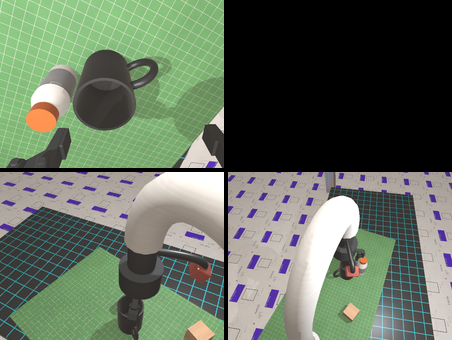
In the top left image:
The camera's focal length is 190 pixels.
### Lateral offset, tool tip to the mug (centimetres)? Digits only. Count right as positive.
-3.0

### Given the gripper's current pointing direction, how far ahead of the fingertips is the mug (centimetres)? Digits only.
13.4

